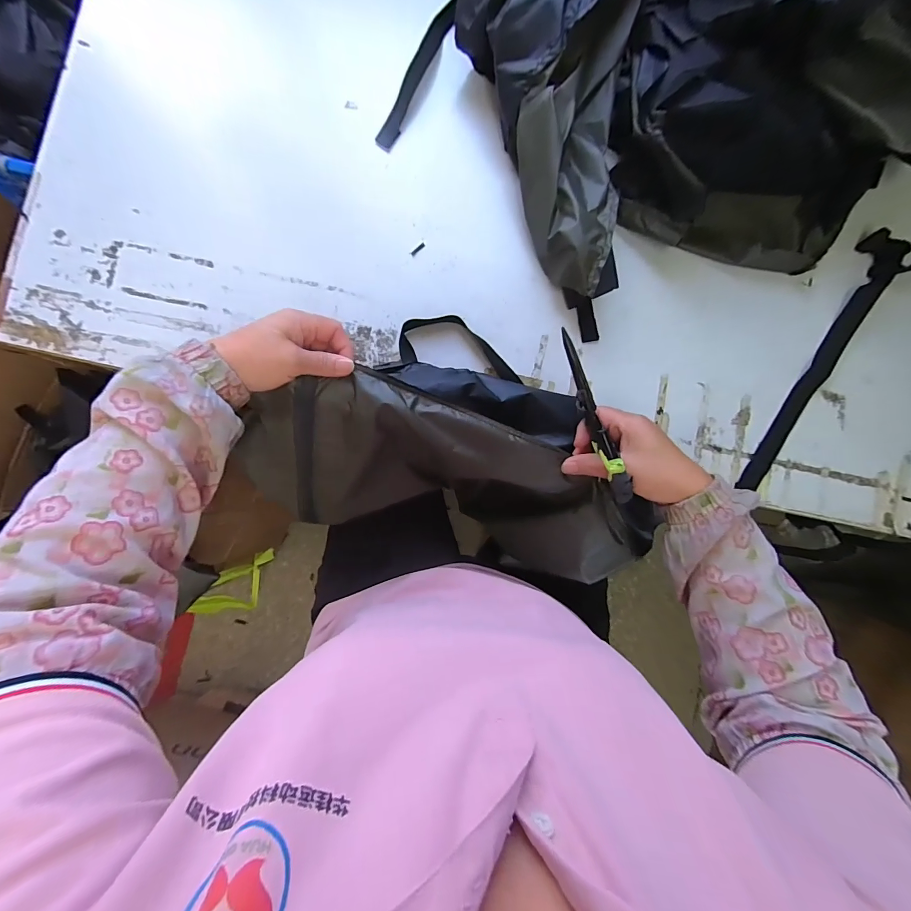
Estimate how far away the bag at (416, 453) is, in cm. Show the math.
Edge pixels: (244, 426), (657, 517)
Actual span ≈ 47.5 cm
Apparent span = sqrt((657 - 244)^2 + (517 - 426)^2) = 423 px
Focal length ≈ 390 px
Distance = focal length * actual span / apparent span = 390 * 47.5 / 423 = 43.8 cm
